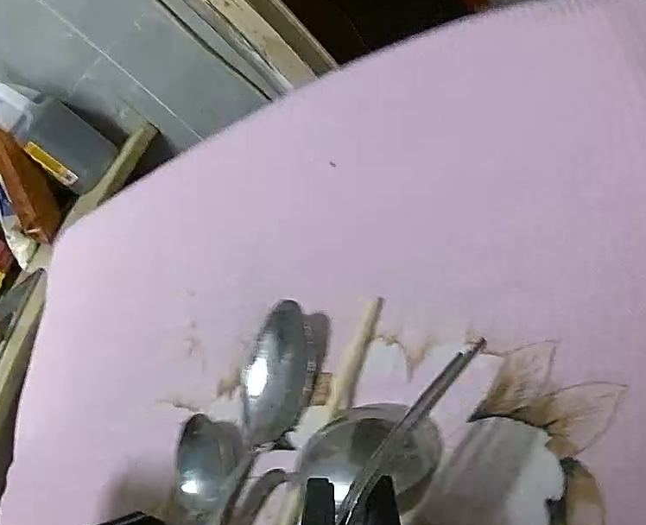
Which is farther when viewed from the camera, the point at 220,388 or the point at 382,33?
the point at 382,33

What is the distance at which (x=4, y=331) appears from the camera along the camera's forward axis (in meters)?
0.590

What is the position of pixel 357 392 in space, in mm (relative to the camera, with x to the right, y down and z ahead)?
(12, 45, 179)

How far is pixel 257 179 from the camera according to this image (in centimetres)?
30.3

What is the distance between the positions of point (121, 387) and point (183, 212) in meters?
0.118

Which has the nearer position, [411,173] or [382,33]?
[411,173]

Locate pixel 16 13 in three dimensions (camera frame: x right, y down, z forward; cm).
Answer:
(-41.9, -36.8, 59.3)

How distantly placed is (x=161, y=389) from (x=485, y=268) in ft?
0.598

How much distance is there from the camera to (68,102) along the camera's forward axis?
72.3 cm

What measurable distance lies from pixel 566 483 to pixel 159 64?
2.230 ft

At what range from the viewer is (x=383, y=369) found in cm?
17.7

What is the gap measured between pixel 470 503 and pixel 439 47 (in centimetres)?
21.8

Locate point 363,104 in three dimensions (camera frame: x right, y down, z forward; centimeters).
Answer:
(2.0, -8.4, 27.1)

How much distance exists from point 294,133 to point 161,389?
0.159 m

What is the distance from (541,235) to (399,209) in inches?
2.73

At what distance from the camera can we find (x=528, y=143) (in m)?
0.188

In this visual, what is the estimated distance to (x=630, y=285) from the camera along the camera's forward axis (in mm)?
129

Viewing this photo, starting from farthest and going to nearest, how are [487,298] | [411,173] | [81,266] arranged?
[81,266], [411,173], [487,298]

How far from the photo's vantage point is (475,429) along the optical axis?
13.9 cm

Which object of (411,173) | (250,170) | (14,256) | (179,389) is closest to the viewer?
(411,173)

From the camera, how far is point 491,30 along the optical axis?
0.238 meters

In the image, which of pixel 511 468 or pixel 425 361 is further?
pixel 425 361

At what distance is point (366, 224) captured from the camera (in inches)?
8.97
